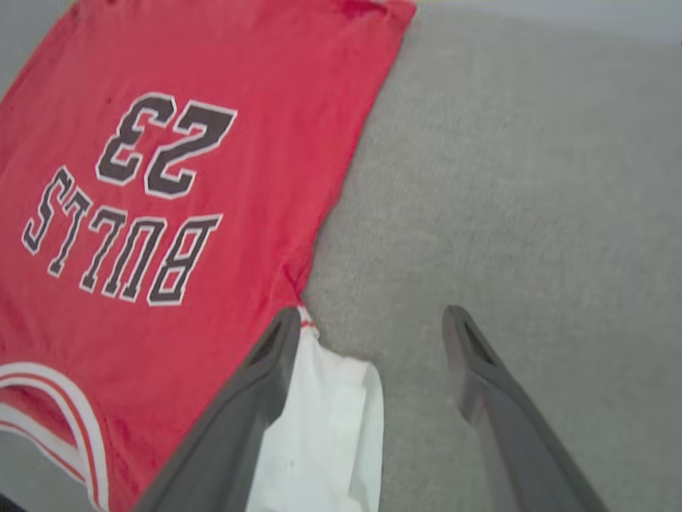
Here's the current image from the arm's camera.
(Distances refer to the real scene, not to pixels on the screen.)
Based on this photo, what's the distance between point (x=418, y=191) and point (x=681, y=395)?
About 190 mm
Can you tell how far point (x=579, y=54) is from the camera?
About 266 mm
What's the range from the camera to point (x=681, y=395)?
About 177 mm
